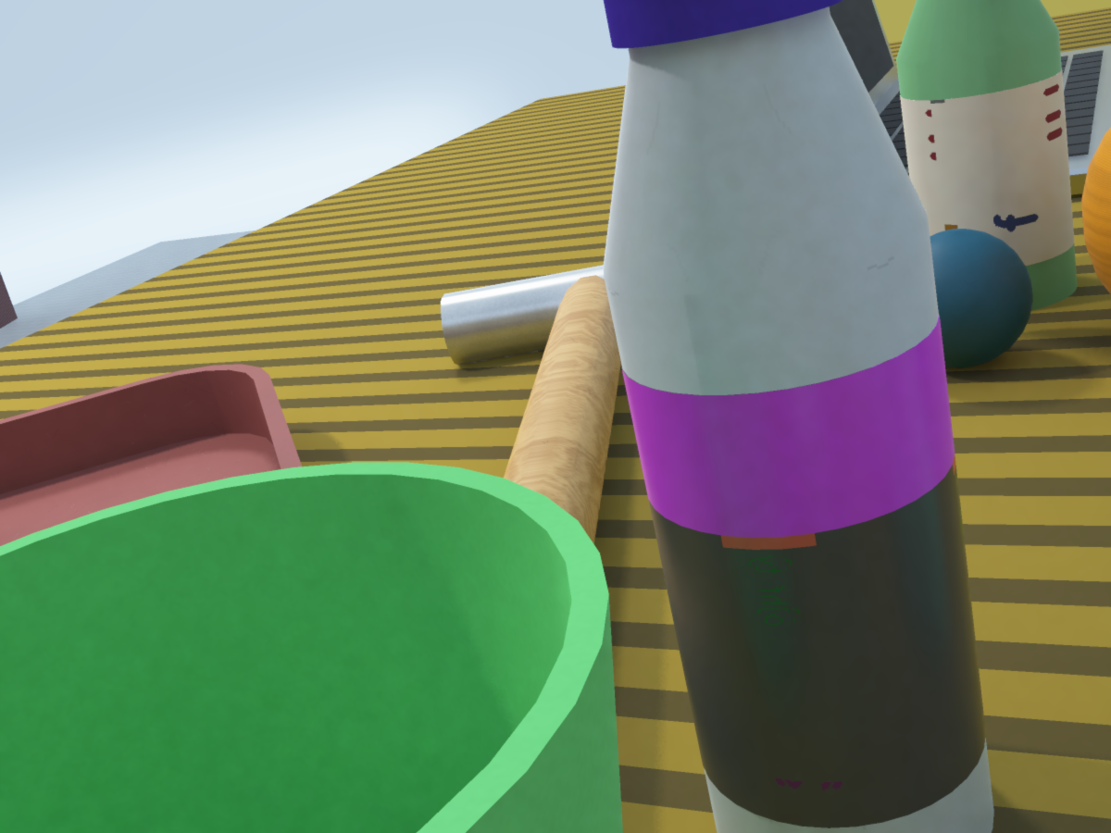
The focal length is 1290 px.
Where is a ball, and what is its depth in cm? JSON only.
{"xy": [979, 295], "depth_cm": 35.1}
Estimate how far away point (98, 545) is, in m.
0.143
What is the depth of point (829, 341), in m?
0.158
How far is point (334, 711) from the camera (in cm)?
14.8
